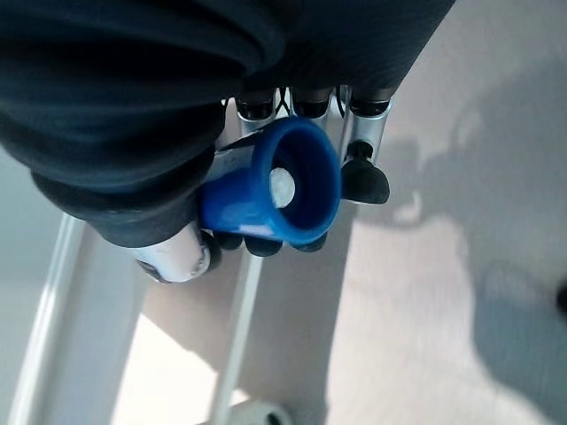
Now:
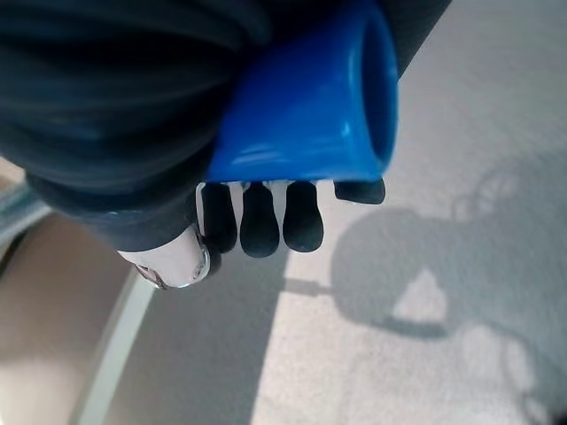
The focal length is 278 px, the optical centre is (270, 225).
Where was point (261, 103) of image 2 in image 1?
moved
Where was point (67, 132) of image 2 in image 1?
on the gripper
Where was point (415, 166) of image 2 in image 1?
[470, 103]
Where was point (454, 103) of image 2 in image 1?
[509, 39]
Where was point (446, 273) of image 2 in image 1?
[490, 190]
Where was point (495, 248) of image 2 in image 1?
[529, 169]
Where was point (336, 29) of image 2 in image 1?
moved
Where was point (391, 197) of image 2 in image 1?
[448, 133]
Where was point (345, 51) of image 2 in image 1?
moved
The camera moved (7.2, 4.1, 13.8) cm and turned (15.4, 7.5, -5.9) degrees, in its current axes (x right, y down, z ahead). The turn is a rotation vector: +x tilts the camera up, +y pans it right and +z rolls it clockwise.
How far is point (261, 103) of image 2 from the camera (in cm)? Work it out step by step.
Match in image 1: it moved, so can't triangulate
Depth by eye ≈ 6.8 cm
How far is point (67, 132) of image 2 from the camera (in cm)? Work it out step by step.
Match in image 1: it moves with the camera, so can't triangulate
Depth by eye ≈ 4.7 cm
